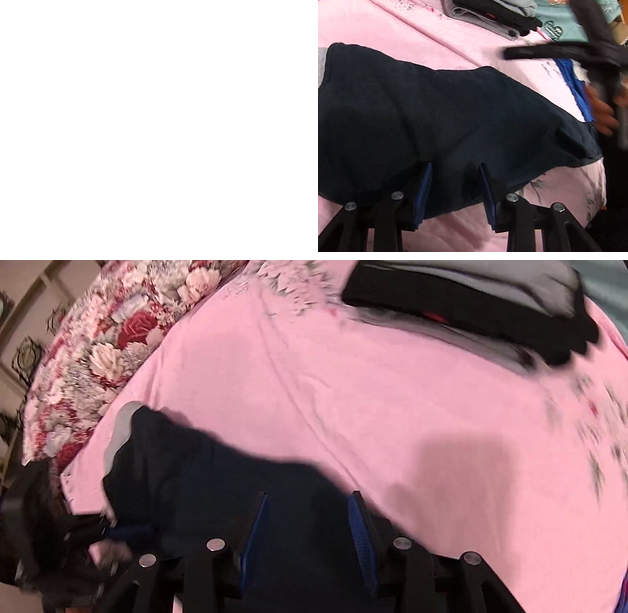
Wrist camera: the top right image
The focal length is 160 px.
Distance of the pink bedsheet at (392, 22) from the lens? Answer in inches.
8.0
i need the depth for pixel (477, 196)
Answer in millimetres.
126
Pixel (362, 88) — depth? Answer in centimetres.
9.3
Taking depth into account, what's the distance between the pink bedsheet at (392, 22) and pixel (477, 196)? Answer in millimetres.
285
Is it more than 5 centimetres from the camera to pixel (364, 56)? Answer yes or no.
yes
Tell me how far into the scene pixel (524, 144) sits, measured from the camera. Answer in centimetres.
17.9
